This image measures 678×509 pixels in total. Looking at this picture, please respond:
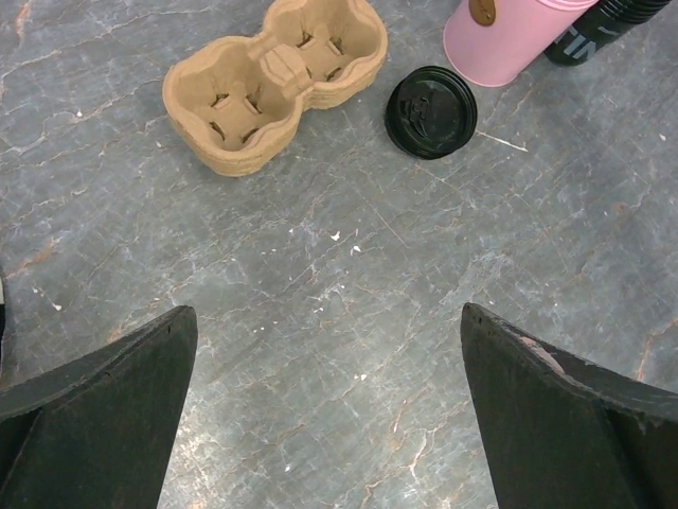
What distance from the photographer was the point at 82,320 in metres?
0.41

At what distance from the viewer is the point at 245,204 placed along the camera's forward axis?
45.8 cm

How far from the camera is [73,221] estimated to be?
0.42m

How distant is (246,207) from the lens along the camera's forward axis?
0.46 m

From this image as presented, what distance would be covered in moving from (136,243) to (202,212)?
0.07 metres

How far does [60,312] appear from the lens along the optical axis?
0.41m

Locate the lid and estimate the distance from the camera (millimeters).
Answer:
(431, 111), 486 millimeters

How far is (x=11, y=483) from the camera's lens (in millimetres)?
63

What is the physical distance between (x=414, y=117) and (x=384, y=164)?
58mm

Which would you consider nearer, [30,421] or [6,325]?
[30,421]

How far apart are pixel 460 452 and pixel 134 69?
1.668ft

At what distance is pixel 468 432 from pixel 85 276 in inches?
15.89

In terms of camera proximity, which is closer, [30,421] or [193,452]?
[30,421]

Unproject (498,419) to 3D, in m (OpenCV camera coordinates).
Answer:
(0.040, 0.041, 0.115)

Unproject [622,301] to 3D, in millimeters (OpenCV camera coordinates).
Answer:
(329, 55, 533)

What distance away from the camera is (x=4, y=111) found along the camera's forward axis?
424 millimetres

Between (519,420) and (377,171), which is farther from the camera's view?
(377,171)

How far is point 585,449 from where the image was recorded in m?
0.08
